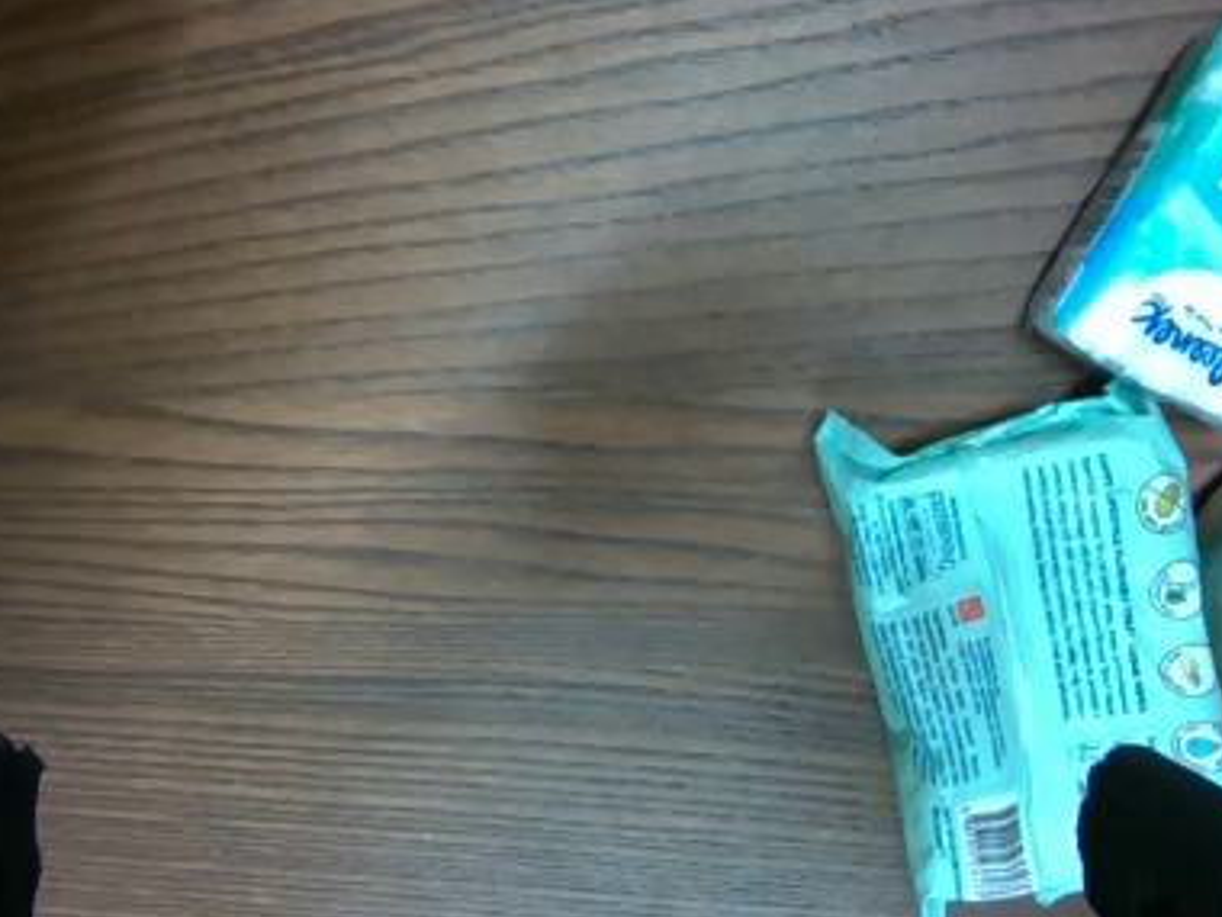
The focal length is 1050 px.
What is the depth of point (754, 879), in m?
0.265
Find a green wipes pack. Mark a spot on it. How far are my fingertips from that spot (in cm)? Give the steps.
Where the fingertips would meet: pixel (583, 796), depth: about 9.5 cm
Green wipes pack: pixel (1021, 532), depth: about 21.9 cm
Forward = object depth - fingertip depth = 21.9 - 9.5 = 12.4 cm
Right of the fingertips: about 9.2 cm
Down from the fingertips: about -1.0 cm
Straight-line distance = sqrt(forward^2 + right^2 + down^2) = sqrt(12.4^2 + 9.2^2 + (-1.0)^2) = 15.5 cm
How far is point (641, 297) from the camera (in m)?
0.251
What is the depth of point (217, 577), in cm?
27.2
